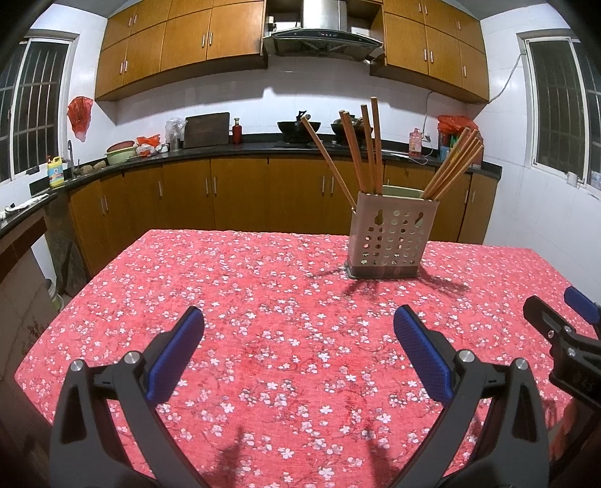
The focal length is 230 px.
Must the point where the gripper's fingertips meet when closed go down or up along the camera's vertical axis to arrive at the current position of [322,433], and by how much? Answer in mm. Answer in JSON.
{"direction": "down", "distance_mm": 130}

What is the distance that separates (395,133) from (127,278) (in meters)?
2.17

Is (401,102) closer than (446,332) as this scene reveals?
No

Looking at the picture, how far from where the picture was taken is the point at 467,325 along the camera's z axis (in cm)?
25.7

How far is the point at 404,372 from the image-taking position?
0.20 m

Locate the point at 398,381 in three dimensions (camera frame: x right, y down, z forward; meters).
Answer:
(0.104, 0.144, 0.196)

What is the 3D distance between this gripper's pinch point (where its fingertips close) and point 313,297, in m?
0.20

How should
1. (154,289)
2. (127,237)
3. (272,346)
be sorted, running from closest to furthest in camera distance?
(272,346), (154,289), (127,237)

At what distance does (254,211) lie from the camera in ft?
4.95

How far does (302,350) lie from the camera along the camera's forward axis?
0.790 ft

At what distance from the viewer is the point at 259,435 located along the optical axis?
147 millimetres

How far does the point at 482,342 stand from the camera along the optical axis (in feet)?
0.73

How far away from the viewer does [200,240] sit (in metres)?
0.47

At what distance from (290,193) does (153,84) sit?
169.1 centimetres

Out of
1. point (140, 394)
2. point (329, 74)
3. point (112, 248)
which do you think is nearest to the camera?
point (140, 394)

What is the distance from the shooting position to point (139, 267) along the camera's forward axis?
14.29 inches

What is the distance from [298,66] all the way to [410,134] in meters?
1.16

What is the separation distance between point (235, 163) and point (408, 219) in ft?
4.19

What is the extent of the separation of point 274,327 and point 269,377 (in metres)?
0.07

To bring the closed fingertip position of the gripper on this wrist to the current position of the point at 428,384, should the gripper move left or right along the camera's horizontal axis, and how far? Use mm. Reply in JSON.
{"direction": "right", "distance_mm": 49}

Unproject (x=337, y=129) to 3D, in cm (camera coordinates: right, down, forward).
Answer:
(27.5, -84.9, 153.1)

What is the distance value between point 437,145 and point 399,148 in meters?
0.45

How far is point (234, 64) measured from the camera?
1356 millimetres

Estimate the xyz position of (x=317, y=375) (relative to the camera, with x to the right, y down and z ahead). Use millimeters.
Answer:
(18, 135, 210)

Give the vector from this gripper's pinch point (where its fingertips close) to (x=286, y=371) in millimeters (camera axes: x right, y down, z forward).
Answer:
(-13, 96, 84)

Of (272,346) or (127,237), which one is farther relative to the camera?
(127,237)

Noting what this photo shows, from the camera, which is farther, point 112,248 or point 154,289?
point 112,248
